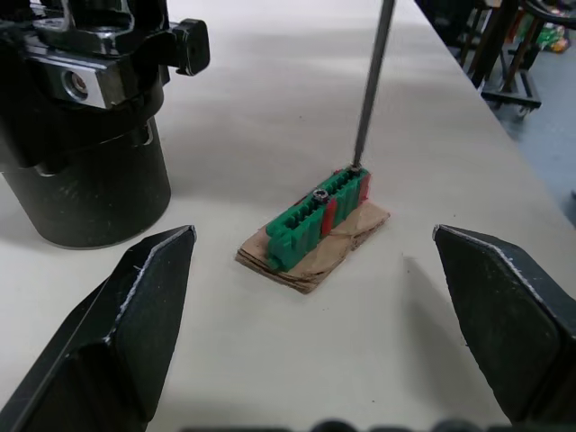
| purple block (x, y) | Not in frame. |
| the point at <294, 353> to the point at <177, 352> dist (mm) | 30 |
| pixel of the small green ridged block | <317, 217> |
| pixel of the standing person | Not visible. |
